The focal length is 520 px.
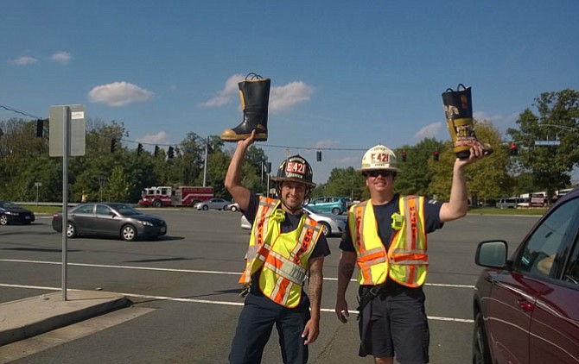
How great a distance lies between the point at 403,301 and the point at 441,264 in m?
10.3

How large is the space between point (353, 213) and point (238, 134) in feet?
3.18

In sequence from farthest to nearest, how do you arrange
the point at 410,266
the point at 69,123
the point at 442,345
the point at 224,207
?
1. the point at 224,207
2. the point at 69,123
3. the point at 442,345
4. the point at 410,266

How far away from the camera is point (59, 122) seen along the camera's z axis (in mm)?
7871

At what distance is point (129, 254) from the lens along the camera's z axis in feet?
47.6

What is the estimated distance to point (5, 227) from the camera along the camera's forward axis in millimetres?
25703

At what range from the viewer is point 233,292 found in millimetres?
8992

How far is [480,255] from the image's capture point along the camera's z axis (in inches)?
152

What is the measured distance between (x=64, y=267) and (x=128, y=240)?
461 inches

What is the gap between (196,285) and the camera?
31.7ft

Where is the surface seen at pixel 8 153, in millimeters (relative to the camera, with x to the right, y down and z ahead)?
(-41010, -4095, 75562)

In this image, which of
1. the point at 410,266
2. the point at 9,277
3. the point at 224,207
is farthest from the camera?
the point at 224,207

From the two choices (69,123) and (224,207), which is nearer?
(69,123)

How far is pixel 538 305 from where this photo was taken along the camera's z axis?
261 cm

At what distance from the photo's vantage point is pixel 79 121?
25.9ft

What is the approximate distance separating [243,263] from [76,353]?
24.3 ft

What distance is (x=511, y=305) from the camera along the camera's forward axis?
3.15 meters

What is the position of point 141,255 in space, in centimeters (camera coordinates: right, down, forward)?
(-412, 205, 1440)

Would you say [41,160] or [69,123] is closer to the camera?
[69,123]

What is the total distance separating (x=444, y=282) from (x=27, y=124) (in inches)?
3170

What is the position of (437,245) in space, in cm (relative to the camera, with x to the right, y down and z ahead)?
(516, 221, 1805)

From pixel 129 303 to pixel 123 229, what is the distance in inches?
458
